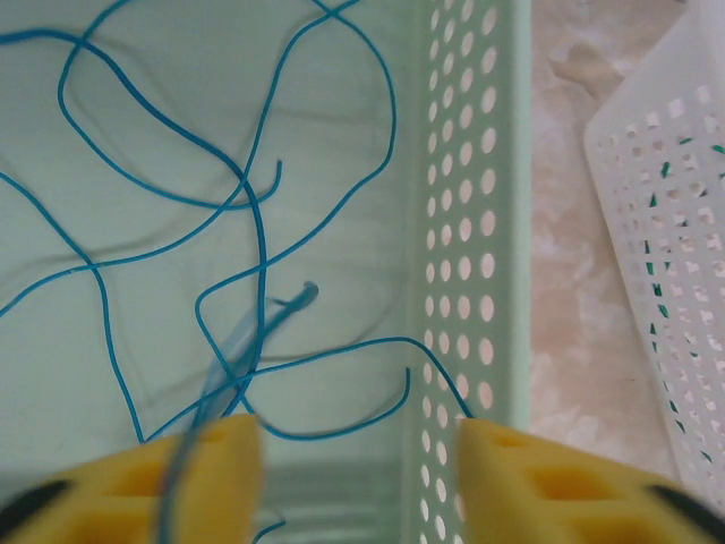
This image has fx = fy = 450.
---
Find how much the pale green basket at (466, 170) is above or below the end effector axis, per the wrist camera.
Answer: About 3 centimeters up.
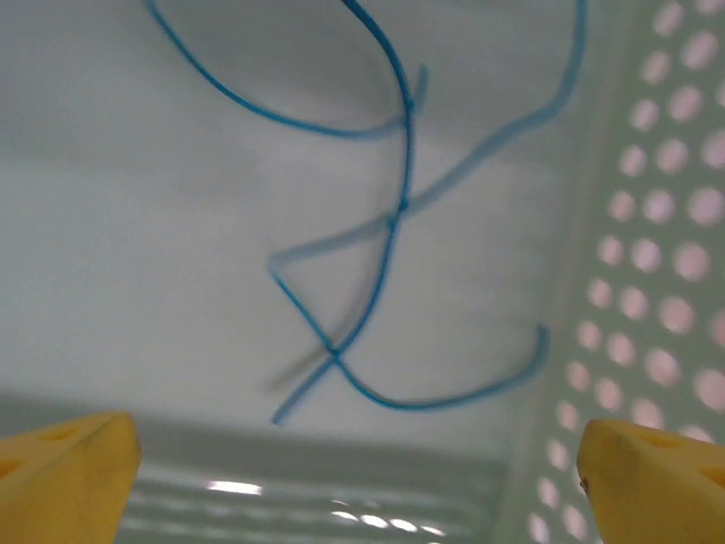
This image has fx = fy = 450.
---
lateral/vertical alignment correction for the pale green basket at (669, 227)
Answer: Just 9 centimeters to the right and 3 centimeters up.
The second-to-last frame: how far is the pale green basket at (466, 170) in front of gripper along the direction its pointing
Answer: About 10 centimeters, forward only.
